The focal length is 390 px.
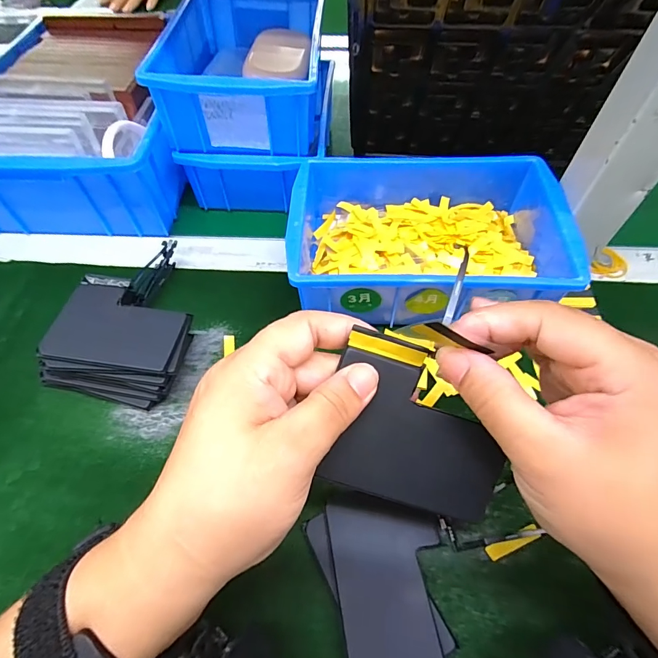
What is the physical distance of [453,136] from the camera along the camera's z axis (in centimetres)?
38.5

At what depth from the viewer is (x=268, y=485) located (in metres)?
0.131

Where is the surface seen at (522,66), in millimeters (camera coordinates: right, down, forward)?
(145, -196, 293)

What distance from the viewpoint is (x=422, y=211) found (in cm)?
33.9

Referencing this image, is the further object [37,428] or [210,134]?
[210,134]

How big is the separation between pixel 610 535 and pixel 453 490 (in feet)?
0.211

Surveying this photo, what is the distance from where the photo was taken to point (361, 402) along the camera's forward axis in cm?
16.3

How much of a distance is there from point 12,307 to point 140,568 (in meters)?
0.295

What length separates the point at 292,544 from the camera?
224 millimetres

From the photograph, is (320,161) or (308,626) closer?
(308,626)

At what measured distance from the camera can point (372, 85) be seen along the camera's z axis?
330 millimetres

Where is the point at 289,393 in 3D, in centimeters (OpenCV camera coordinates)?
(-1.6, 2.6, 16.1)

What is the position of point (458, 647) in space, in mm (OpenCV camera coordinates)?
(66, 162, 199)

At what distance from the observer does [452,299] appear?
0.582 feet

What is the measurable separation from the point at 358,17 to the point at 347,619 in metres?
0.358

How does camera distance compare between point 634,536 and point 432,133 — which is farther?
point 432,133

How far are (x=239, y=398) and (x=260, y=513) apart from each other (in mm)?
39

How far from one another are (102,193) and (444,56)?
11.41 inches

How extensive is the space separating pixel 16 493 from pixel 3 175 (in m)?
0.241

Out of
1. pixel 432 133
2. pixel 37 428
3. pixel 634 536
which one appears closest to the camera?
pixel 634 536

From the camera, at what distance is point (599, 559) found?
0.449 ft

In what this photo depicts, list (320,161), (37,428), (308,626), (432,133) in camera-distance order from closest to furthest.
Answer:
(308,626) → (37,428) → (320,161) → (432,133)

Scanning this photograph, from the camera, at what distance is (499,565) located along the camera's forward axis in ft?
0.717
